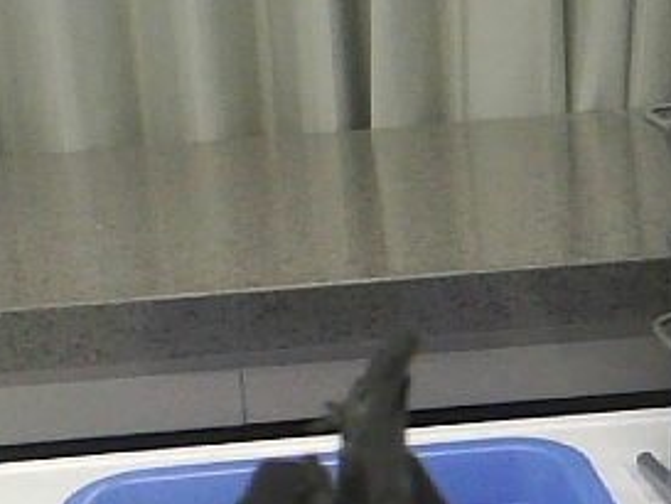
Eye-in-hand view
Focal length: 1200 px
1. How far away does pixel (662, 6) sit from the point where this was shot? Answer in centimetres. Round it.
Its depth is about 124 centimetres.
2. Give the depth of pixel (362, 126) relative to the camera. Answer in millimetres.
Approximately 1280 millimetres.
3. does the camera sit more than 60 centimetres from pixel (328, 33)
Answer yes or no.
Yes
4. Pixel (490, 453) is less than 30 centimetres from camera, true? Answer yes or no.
No
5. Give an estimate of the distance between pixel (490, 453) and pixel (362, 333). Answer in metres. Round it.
It's about 0.13 metres.
